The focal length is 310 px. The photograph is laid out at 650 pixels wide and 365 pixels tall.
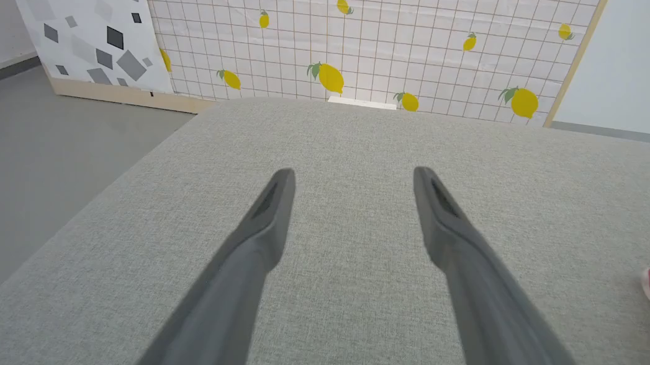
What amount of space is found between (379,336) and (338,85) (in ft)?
2.808

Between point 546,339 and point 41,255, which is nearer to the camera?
point 546,339

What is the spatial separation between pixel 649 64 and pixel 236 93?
1383 mm

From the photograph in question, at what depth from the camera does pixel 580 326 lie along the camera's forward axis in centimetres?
19.3

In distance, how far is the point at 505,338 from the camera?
56mm

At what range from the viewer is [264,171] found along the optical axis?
1.044 ft

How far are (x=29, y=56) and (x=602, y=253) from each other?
7.133 ft

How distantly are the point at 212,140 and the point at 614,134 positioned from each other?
1372 mm

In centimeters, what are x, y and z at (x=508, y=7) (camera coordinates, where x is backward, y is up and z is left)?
(-71.0, 45.5, -47.6)

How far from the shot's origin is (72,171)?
922 mm

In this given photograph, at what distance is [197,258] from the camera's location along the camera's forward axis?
240 mm

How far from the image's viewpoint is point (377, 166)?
320 mm

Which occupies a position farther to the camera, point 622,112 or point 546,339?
point 622,112

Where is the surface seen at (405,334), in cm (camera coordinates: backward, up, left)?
(-19.3, -9.5, -5.0)

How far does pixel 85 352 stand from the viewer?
192 mm

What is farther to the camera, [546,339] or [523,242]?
[523,242]

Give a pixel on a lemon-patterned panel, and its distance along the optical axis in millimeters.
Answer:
[380, 24], 802 millimeters

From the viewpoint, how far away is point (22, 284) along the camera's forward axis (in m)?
0.230
